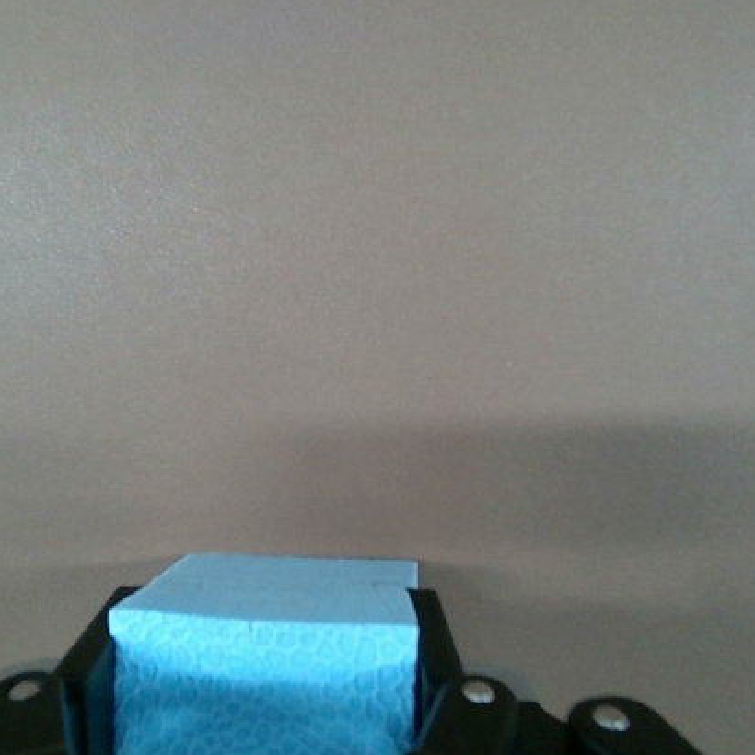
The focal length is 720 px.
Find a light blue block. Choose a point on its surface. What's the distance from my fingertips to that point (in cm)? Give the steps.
Where the fingertips would meet: pixel (280, 625), depth ≈ 16.4 cm
Light blue block: pixel (267, 667), depth ≈ 13.0 cm
Forward = object depth - fingertip depth = 13.0 - 16.4 = -3.4 cm
Right of the fingertips ≈ 0.0 cm
Down from the fingertips ≈ -0.4 cm
Straight-line distance = √(forward² + right² + down²) = √((-3.4)² + 0.0² + (-0.4)²) = 3.4 cm
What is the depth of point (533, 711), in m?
0.116
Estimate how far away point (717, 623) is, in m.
0.181
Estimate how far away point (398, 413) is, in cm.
18.1
